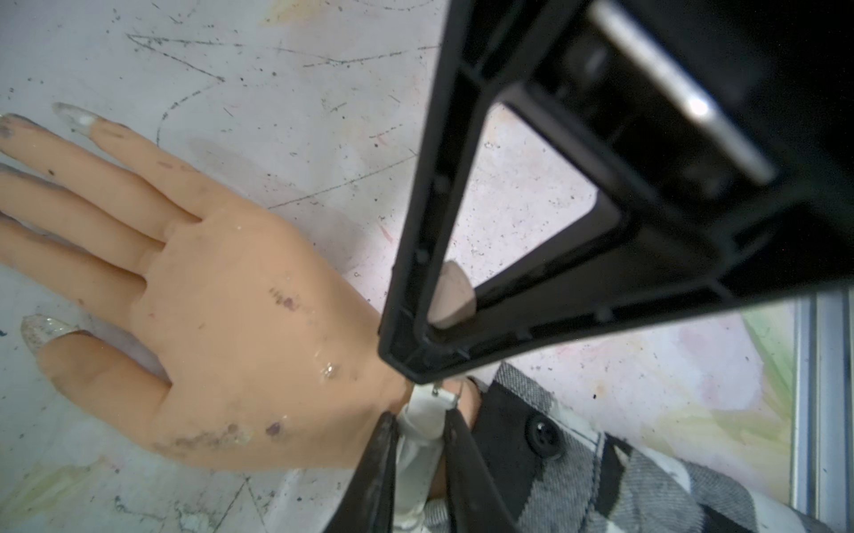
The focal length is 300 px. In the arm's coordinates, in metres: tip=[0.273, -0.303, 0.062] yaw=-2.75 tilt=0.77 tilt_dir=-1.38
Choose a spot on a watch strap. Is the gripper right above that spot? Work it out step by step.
Watch strap: pixel (425, 416)
Going straight down, the gripper lands at: (421, 429)
Offset right in the image ≈ 0.000 m
Offset up in the image ≈ 0.004 m
Image right, in the arm's axes = (cos(yaw), sin(yaw)) = (cos(-2.75), sin(-2.75)) = (-0.924, -0.382)
Image up, in the arm's axes = (-sin(yaw), cos(yaw)) = (0.382, -0.924)
Move = offset right × image right + offset up × image up = 0.000 × (-0.924, -0.382) + 0.004 × (0.382, -0.924) = (0.002, -0.004) m
Target = tip + move = (0.273, -0.303) + (0.002, -0.004) = (0.275, -0.307) m
Distance to move = √(0.002² + (-0.004)²) = 0.004 m
Lined up (within 0.02 m)? 0.004 < 0.02, so yes
